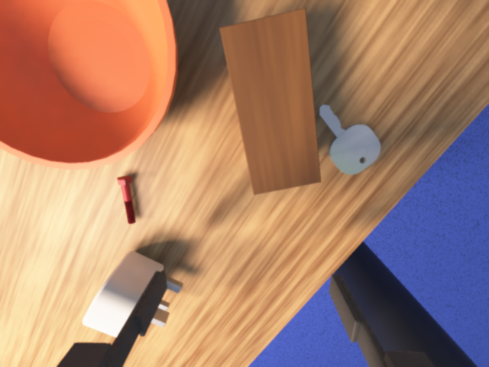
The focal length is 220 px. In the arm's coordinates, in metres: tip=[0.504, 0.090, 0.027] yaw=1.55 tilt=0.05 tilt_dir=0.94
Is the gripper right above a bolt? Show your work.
Bolt: pixel (127, 197)
Where the gripper would land: (246, 242)
Error right in the image ≈ -0.077 m
Error up in the image ≈ 0.037 m
Image right, in the arm's axes = (cos(yaw), sin(yaw)) = (cos(1.55), sin(1.55)) = (0.021, 1.000)
Image up, in the arm's axes = (-sin(yaw), cos(yaw)) = (-1.000, 0.021)
Move = error right × image right + error up × image up = -0.077 × (0.021, 1.000) + 0.037 × (-1.000, 0.021) = (-0.039, -0.076) m
Target = tip + move = (0.504, 0.090) + (-0.039, -0.076) = (0.465, 0.014) m
Length of the move = √((-0.039)² + (-0.076)²) = 0.085 m
Lined up (within 0.02 m)? 0.085 ≥ 0.02, so no
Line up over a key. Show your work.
Key: pixel (350, 144)
Where the gripper would land: (246, 242)
Error right in the image ≈ 0.062 m
Error up in the image ≈ 0.071 m
Image right, in the arm's axes = (cos(yaw), sin(yaw)) = (cos(1.55), sin(1.55)) = (0.021, 1.000)
Image up, in the arm's axes = (-sin(yaw), cos(yaw)) = (-1.000, 0.021)
Move = error right × image right + error up × image up = 0.062 × (0.021, 1.000) + 0.071 × (-1.000, 0.021) = (-0.070, 0.063) m
Target = tip + move = (0.504, 0.090) + (-0.070, 0.063) = (0.434, 0.153) m
Length of the move = √((-0.070)² + 0.063²) = 0.094 m
Lined up before the move (within 0.02 m)? 0.094 ≥ 0.02, so no
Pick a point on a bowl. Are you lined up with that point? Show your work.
Bowl: pixel (84, 78)
Where the gripper would land: (246, 242)
Error right in the image ≈ -0.089 m
Error up in the image ≈ 0.106 m
Image right, in the arm's axes = (cos(yaw), sin(yaw)) = (cos(1.55), sin(1.55)) = (0.021, 1.000)
Image up, in the arm's axes = (-sin(yaw), cos(yaw)) = (-1.000, 0.021)
Move = error right × image right + error up × image up = -0.089 × (0.021, 1.000) + 0.106 × (-1.000, 0.021) = (-0.108, -0.087) m
Target = tip + move = (0.504, 0.090) + (-0.108, -0.087) = (0.396, 0.003) m
Length of the move = √((-0.108)² + (-0.087)²) = 0.139 m
Lined up (within 0.02 m)? 0.139 ≥ 0.02, so no
